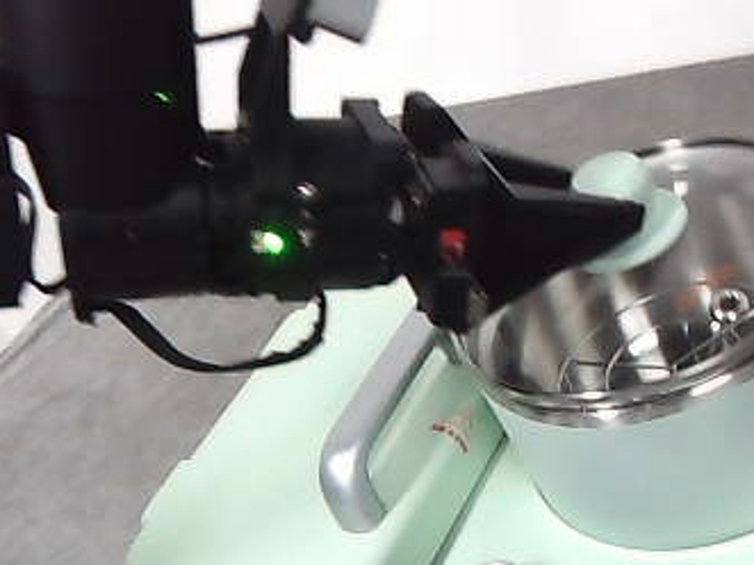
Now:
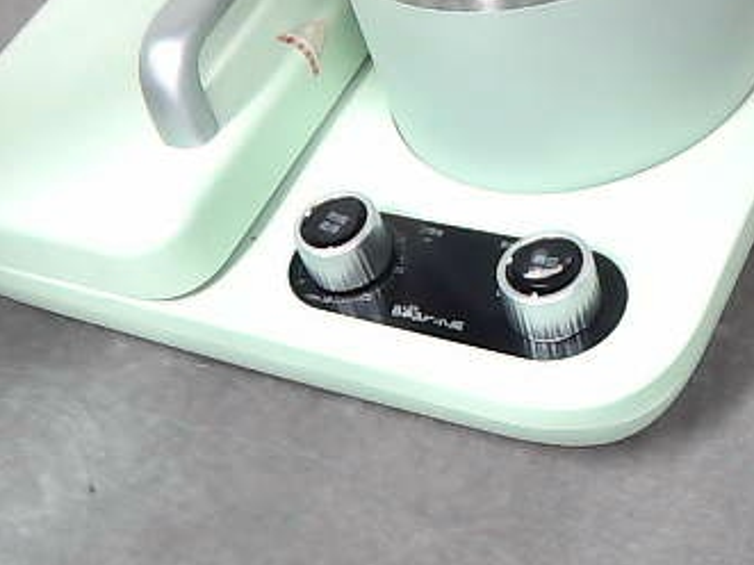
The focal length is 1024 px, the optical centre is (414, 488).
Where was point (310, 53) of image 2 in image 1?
[460, 437]
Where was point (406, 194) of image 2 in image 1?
[552, 555]
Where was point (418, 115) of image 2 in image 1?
[556, 489]
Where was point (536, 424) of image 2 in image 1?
out of view
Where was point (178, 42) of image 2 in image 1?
[351, 452]
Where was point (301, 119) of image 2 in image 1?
[455, 490]
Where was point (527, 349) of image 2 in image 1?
out of view
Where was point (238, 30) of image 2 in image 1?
[398, 428]
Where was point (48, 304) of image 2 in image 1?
out of view
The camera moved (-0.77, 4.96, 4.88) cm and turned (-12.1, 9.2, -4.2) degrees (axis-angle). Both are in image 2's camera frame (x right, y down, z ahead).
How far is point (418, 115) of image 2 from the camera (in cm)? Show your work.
Same point in image 1: (556, 489)
Lens distortion: small
Corrected for the turn = (556, 489) rotated by (12.1, -9.2, 4.2) degrees = (399, 275)
Parallax in y = 275 - 115 = 160 px
Pixels from centre = 275 - 488 = -213 px
Depth = (focal length × move down - pixels from centre × move ahead) / parallax = (1024 × 4.96 - (-213) × 4.88) / 160 = (5079.04 - (-1039.44)) / 160 = 6118.48 / 160 = 38.2 cm
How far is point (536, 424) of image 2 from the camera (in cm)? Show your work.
Same point in image 1: out of view, so can't triangulate
Estimated depth ≈ 34.9 cm
